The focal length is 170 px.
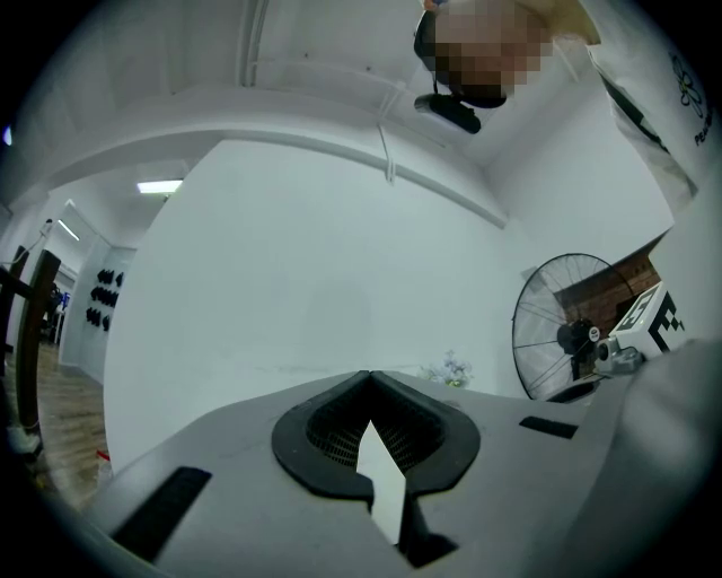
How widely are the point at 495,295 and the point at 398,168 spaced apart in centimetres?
94.9

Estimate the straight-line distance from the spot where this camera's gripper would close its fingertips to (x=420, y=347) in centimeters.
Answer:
50.2

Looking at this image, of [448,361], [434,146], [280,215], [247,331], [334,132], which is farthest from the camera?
[434,146]

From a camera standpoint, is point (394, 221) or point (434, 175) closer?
point (394, 221)

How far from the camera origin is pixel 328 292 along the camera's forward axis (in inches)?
20.51

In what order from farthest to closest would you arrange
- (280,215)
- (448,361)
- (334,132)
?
(334,132) → (280,215) → (448,361)

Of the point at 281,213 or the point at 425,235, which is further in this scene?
the point at 425,235

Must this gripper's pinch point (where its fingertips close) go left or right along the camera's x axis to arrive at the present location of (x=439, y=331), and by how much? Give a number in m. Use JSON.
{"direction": "right", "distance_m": 0.280}

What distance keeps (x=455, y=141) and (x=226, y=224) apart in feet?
7.185

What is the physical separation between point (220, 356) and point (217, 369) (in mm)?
37

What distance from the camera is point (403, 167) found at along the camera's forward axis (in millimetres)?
912

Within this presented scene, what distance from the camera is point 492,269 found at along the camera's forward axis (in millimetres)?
917

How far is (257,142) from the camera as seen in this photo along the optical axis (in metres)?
0.689

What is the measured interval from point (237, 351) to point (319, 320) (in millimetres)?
242

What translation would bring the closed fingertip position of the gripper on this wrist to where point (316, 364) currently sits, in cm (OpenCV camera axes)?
(-13.5, 15.3, 32.1)

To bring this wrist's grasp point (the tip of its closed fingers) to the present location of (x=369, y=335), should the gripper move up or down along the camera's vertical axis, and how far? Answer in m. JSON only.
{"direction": "down", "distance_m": 0.093}

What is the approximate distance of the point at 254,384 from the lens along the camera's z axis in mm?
359

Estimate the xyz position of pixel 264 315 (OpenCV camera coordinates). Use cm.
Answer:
(-27.4, 7.6, 43.3)

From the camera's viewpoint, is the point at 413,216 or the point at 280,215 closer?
the point at 280,215

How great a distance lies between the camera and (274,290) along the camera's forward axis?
0.467m

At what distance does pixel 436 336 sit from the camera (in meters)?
0.587

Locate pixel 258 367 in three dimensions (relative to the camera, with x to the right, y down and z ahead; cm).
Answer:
(-27.0, 20.6, 37.9)

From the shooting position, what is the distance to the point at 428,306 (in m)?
0.628

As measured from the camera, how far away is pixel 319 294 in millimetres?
510

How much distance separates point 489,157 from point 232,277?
2590 mm

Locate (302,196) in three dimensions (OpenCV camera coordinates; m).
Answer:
(-0.248, -0.376, 0.632)

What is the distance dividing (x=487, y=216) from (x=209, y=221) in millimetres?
1788
